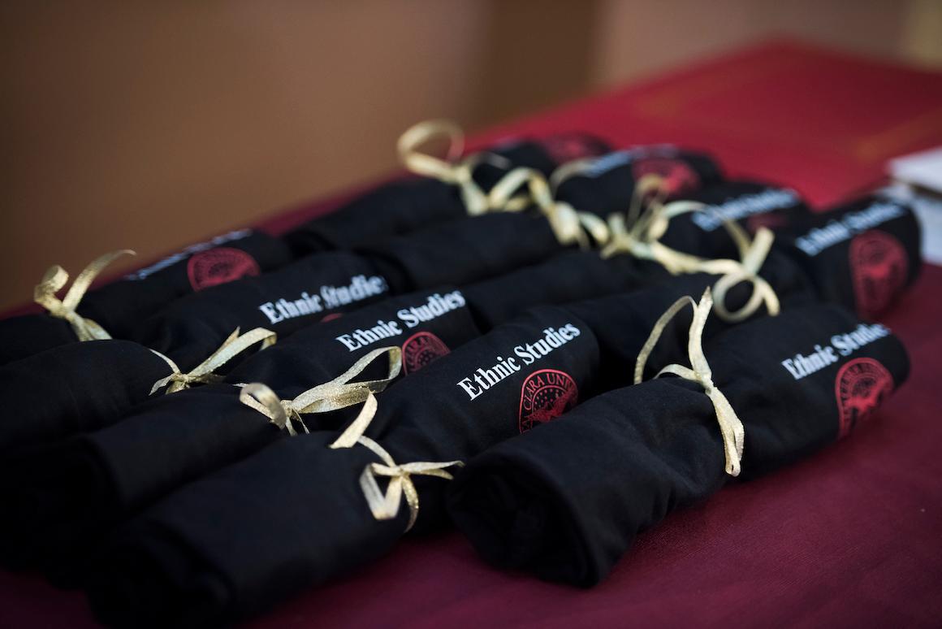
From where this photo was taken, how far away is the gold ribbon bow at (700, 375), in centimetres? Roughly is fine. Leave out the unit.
93

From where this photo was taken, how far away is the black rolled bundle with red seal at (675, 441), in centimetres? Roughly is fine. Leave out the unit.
90

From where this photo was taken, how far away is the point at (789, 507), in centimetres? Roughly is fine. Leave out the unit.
93

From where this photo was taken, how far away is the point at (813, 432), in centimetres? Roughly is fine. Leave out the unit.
95

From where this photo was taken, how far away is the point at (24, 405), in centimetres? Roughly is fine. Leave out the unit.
86

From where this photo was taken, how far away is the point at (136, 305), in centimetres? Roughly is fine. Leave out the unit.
101

